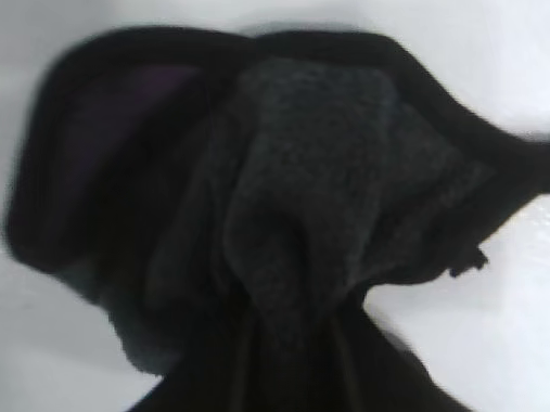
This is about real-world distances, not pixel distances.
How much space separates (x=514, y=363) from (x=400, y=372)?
0.087 metres

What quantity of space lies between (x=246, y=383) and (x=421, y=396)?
0.025 m

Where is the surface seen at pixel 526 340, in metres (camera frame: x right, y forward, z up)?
(0.067, 0.152, -0.036)

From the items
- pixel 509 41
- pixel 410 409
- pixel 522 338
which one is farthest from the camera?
pixel 522 338

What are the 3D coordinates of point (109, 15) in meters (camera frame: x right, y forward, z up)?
(-0.042, 0.139, 0.048)

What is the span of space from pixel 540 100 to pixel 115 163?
106 millimetres

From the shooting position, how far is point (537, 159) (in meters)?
0.136

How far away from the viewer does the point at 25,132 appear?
14.8cm

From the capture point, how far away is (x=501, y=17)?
130 millimetres

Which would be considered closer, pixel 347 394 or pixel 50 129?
pixel 347 394

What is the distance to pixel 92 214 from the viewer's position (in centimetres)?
14.6

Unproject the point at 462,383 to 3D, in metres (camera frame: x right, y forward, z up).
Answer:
(0.051, 0.156, -0.048)

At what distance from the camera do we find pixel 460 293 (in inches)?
5.86

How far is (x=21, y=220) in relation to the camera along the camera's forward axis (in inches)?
6.00

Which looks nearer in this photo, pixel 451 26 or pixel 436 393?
pixel 436 393

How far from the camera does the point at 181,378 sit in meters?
0.082

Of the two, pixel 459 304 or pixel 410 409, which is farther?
pixel 459 304

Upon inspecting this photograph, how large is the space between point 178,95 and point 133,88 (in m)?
0.012

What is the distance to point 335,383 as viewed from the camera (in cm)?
8.9

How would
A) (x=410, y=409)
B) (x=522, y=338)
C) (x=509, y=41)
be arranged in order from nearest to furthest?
1. (x=410, y=409)
2. (x=509, y=41)
3. (x=522, y=338)

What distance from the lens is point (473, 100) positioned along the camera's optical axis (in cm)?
13.6

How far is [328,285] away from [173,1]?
8.0 centimetres
